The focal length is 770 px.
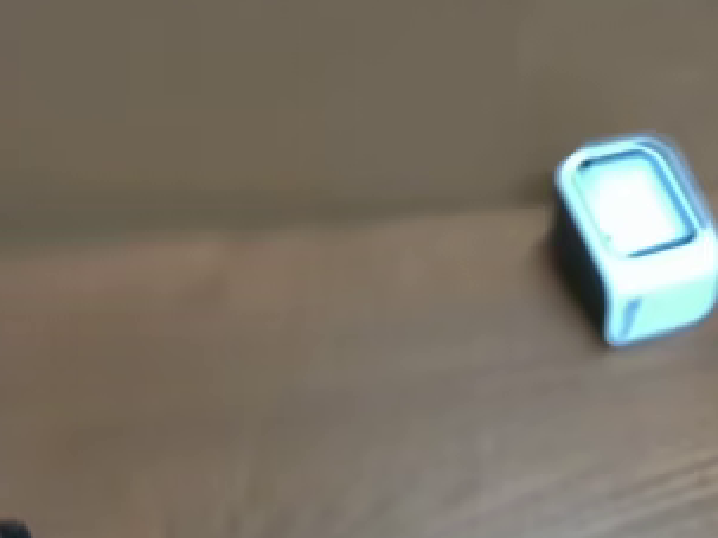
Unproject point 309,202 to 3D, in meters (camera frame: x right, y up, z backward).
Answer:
(-0.039, 0.054, -0.641)

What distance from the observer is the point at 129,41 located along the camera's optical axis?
1.765 ft

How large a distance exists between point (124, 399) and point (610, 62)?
16.61 inches

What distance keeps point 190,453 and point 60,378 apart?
0.381 ft

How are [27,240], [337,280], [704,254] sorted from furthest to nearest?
1. [27,240]
2. [337,280]
3. [704,254]

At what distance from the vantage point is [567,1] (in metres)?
0.532

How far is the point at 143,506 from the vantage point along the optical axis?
1.523 ft

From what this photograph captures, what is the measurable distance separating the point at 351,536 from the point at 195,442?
4.77 inches

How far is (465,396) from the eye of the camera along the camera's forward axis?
0.507 m

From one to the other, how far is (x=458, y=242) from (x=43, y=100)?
319 millimetres

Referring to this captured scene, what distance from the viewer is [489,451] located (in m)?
0.476

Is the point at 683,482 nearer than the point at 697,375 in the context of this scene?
Yes

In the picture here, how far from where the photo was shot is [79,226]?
0.644 meters

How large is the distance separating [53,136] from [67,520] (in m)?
0.279

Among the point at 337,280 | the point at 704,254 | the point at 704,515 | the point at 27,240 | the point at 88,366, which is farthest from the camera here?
the point at 27,240

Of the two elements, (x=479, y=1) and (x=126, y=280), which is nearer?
(x=479, y=1)

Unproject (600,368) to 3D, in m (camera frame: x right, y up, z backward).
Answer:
(0.168, -0.069, -0.519)

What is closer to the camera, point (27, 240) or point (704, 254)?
point (704, 254)

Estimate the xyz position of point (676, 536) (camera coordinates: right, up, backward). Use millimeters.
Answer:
(185, -156, -427)

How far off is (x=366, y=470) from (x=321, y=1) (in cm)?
30.8

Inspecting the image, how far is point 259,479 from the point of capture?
472 mm

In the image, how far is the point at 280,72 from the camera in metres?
0.559

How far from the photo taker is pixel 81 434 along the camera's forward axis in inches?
19.82
